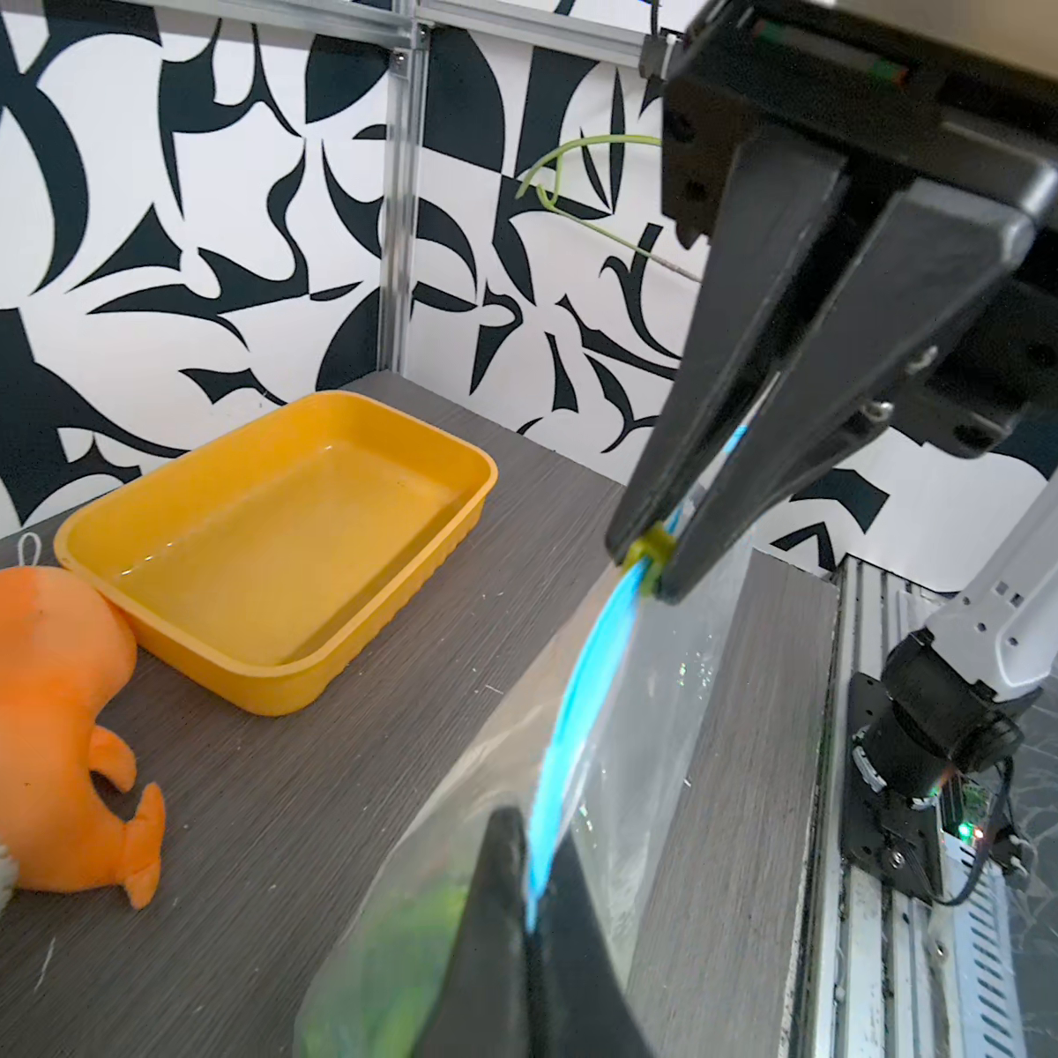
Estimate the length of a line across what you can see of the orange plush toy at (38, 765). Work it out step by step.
Physical size: about 18.6 cm
Edges: (4, 569), (61, 892)
Size in pixels = sqrt((61 - 4)^2 + (892 - 569)^2) = 328 px
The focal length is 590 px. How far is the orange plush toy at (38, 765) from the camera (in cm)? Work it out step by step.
Distance from the camera = focal length * physical size / size in pixels = 590 * 18.6 / 328 = 33.5 cm
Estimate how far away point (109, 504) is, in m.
0.491
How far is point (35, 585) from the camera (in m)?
0.379
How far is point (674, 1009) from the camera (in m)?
0.358
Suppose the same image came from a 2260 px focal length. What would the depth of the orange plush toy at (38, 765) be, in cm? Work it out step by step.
Distance from the camera = focal length * physical size / size in pixels = 2260 * 18.6 / 328 = 128.2 cm
